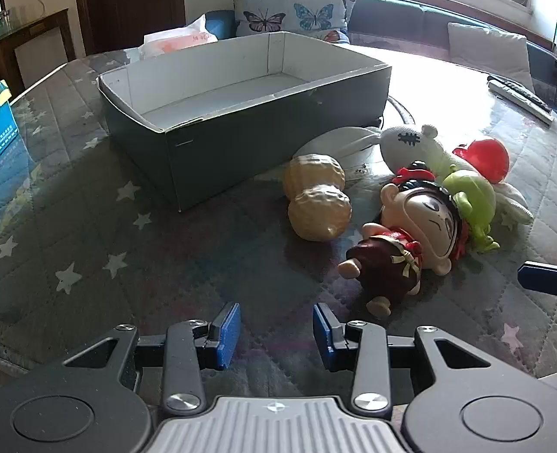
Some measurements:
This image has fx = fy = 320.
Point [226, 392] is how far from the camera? The camera is 0.153m from point [226, 392].
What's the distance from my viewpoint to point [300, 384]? Maybe 0.158m.
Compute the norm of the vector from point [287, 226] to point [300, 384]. Close to 0.115m.
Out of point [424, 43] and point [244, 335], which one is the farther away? point [424, 43]
